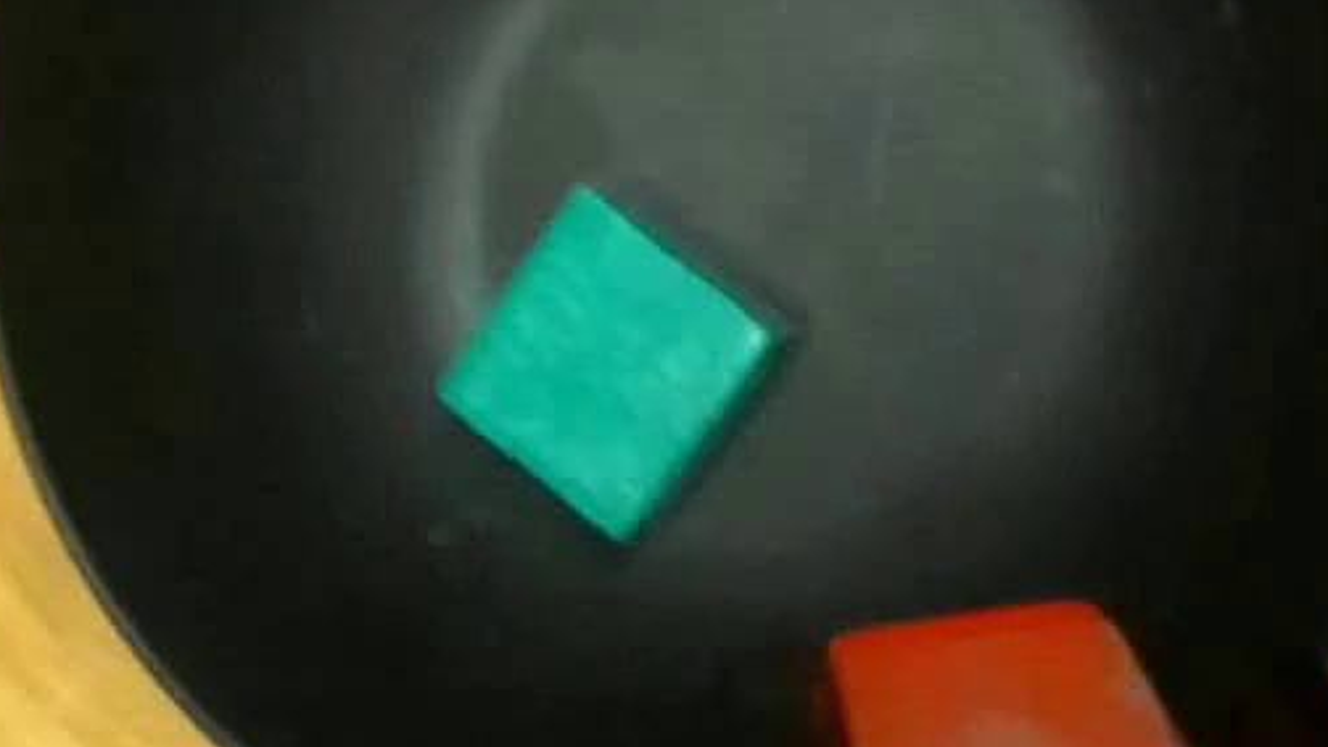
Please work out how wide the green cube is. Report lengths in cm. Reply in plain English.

I'd say 3.6 cm.

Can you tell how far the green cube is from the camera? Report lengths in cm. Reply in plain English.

Maybe 26.4 cm.

